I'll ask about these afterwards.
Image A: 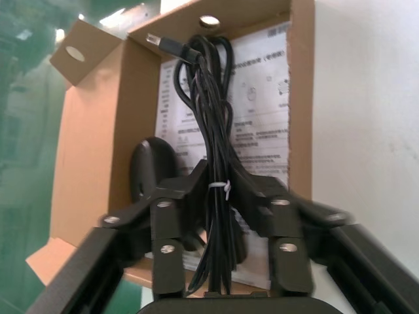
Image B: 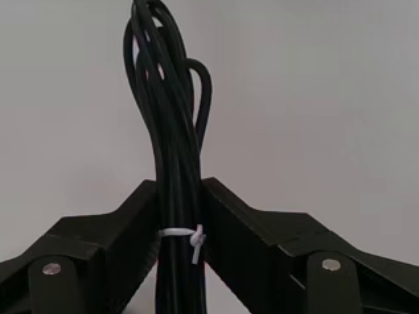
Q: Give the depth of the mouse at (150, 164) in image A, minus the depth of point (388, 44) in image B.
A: -44 millimeters
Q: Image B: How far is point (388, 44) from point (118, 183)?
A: 145 millimeters
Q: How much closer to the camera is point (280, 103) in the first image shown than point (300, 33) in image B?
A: 59 millimeters
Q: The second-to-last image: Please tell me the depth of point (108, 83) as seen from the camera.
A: 318 millimeters
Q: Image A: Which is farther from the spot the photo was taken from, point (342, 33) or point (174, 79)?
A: Point (174, 79)
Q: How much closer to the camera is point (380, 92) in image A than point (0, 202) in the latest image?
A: 85 millimeters
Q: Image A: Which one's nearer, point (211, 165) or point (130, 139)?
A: Point (211, 165)
